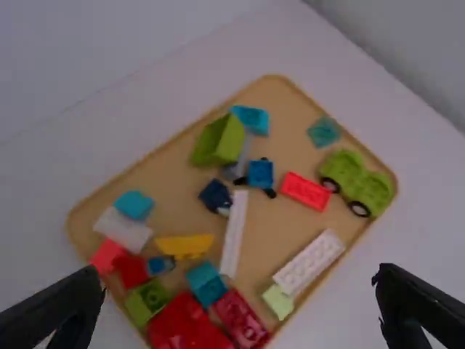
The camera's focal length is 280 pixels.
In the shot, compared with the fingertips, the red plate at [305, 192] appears higher.
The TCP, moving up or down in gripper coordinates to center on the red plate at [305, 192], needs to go 11.2cm down.
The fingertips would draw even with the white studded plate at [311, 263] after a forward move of 19.0cm.
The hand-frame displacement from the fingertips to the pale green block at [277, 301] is 4.1cm right, 17.9cm down and 14.3cm forward.
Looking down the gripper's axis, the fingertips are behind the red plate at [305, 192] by 26.1cm.
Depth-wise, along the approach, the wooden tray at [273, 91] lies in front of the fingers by 39.3cm.
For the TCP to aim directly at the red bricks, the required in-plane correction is 5.5cm left and 19.0cm down.
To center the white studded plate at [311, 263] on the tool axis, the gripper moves 8.7cm right and 17.0cm down.
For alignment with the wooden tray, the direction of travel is right.
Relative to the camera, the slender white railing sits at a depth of 31.5cm.
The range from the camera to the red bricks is 28.9cm.
